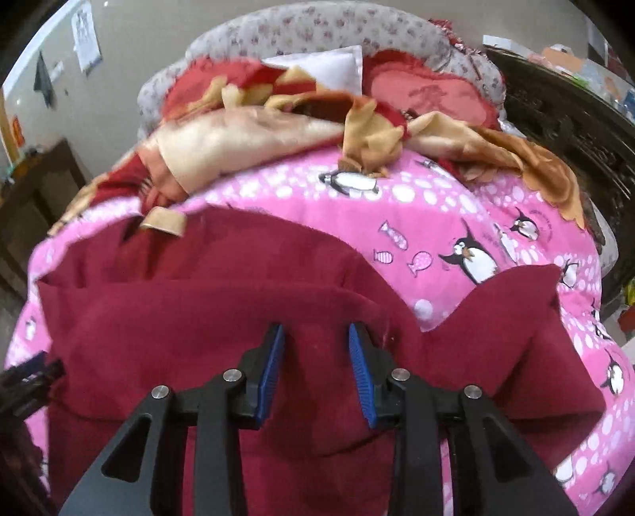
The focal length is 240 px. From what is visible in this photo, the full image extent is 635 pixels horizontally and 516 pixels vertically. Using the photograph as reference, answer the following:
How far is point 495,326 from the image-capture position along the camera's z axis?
0.090m

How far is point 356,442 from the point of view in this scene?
3.72 inches

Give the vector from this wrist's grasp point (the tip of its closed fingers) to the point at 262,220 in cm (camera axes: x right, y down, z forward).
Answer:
(-3.8, -6.8, 2.9)

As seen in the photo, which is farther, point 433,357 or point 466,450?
point 433,357

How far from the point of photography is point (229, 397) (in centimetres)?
6.7

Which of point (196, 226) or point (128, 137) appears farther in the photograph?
point (128, 137)

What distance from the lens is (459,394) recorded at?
0.067m

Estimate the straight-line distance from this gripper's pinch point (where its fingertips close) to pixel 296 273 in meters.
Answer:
0.036

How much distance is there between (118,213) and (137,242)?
0.122 meters

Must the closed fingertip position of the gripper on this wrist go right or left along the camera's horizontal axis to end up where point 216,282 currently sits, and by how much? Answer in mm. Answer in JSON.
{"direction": "left", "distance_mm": 61}

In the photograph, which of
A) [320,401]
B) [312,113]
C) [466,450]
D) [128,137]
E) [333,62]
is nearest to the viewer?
[466,450]

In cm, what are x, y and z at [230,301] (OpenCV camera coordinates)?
(-4.8, 1.9, 12.6)

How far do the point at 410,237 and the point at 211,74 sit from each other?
62.6 centimetres

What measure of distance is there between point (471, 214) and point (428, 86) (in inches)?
22.60

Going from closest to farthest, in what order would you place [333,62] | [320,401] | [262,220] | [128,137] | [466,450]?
1. [466,450]
2. [320,401]
3. [262,220]
4. [333,62]
5. [128,137]

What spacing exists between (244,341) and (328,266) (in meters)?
0.061

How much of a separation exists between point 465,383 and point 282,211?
160 mm

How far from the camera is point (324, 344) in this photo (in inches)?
4.57

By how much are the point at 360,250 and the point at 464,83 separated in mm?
707

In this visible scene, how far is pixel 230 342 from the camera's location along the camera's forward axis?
0.394ft

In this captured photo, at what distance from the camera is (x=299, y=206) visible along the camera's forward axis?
180mm

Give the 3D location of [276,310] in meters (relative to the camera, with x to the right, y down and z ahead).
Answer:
(-0.021, 0.022, 0.122)

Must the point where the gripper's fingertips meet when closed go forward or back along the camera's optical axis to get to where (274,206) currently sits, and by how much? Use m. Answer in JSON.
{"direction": "forward", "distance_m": 0.052}

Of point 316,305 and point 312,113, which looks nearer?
point 316,305

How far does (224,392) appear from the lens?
6.8cm

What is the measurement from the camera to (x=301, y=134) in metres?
0.228

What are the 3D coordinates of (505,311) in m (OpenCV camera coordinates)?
(0.089, 0.021, 0.090)
